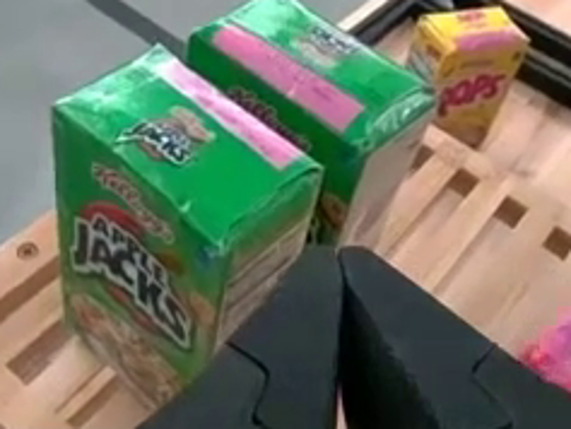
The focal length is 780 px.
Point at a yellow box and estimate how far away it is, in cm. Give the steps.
Location: (466, 90)
Edge pixels: (409, 43), (506, 86)
Apparent span = √((506 - 409)² + (86 - 43)²) = 106 px
Physical span ≈ 8.2 cm
Depth = focal length · physical span / apparent span = 780 · 8.2 / 106 = 60.3 cm
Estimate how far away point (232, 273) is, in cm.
20.7
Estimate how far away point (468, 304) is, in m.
0.346
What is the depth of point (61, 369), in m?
0.297
